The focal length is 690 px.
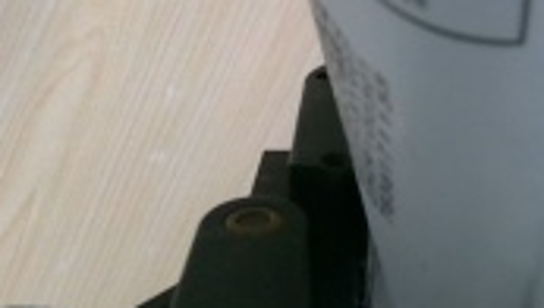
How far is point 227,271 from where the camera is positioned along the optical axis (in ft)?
0.221

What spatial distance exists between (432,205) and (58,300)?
1.166 feet

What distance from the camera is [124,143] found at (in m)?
0.350

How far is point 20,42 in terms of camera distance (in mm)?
255

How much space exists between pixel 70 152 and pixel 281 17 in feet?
0.494

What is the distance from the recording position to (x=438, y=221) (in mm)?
68

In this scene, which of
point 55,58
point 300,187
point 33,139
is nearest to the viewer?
point 300,187

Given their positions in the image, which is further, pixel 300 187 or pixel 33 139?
pixel 33 139

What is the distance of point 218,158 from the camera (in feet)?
1.489

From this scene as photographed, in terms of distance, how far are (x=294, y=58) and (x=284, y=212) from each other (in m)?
0.388

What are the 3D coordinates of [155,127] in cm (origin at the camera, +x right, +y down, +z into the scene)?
(-5.8, -1.5, 36.4)

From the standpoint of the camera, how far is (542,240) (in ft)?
0.208

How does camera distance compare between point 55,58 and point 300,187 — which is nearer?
point 300,187

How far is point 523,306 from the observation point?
2.79 inches

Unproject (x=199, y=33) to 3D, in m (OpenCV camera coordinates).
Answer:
(-0.035, -0.061, 0.345)

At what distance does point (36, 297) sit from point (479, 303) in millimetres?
334

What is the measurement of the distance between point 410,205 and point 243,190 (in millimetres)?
456

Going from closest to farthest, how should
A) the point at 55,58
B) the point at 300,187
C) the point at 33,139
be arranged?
the point at 300,187 → the point at 55,58 → the point at 33,139

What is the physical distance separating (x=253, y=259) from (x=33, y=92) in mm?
229

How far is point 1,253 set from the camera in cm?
32.5

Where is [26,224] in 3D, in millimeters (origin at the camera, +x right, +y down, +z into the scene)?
(-107, 30, 328)

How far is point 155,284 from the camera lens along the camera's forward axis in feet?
1.608

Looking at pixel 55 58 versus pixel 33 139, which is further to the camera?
pixel 33 139
